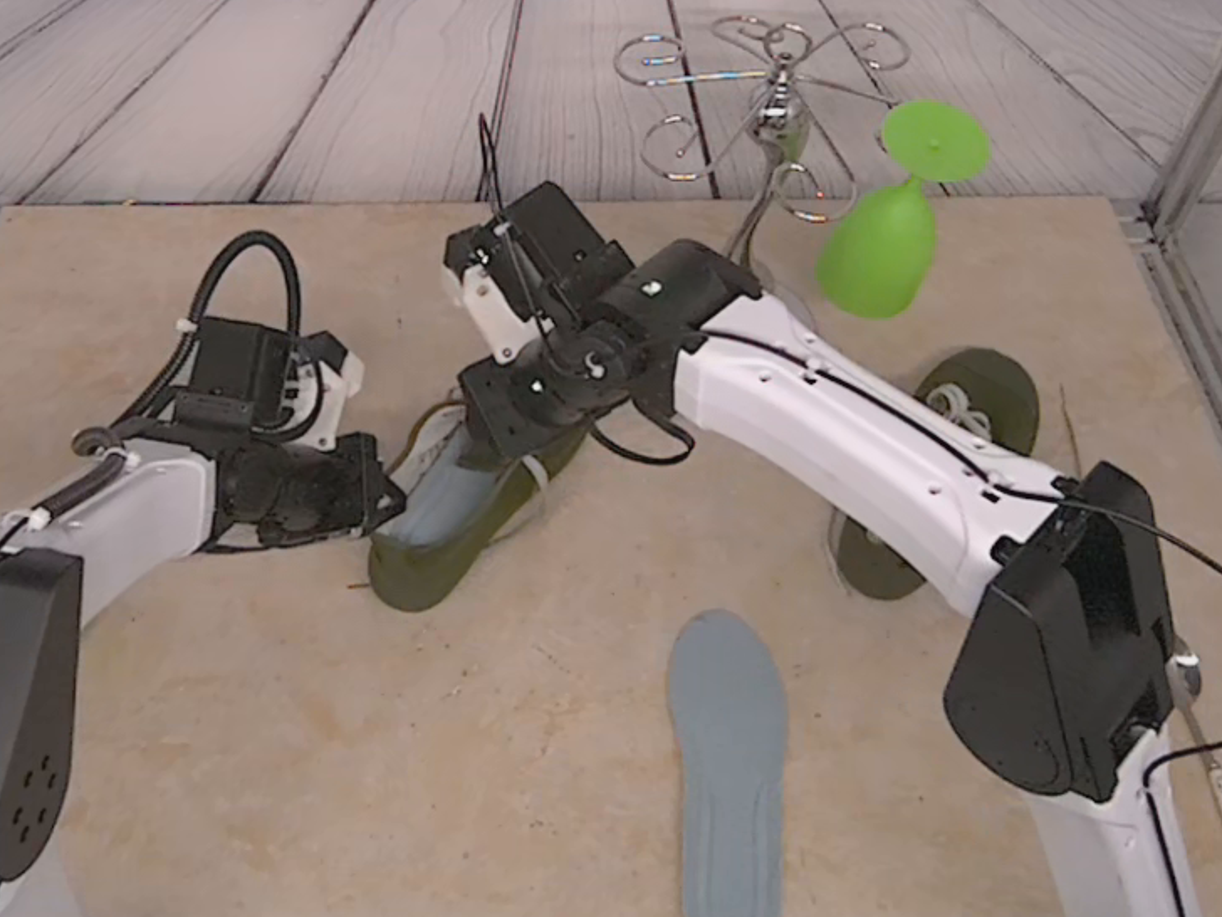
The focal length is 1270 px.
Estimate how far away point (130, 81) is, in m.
1.160
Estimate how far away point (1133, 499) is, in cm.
53.8
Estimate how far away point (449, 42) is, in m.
1.132
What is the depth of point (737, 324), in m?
0.621
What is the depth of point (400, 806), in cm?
87.3
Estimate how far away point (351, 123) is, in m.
1.196
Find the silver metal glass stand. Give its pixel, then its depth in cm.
(757, 94), 92.6 cm
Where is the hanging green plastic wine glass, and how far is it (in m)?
(877, 249), 0.960 m
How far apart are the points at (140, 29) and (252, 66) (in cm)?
10.1
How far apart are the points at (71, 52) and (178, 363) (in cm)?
47.3
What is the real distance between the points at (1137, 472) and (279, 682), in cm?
70.5
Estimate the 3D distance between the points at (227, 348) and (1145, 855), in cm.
55.7
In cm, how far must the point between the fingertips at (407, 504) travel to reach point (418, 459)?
3.8
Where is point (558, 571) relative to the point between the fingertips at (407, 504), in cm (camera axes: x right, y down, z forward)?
11.5, 5.8, 3.6
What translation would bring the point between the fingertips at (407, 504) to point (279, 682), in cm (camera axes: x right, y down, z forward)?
-9.2, 12.7, -2.1
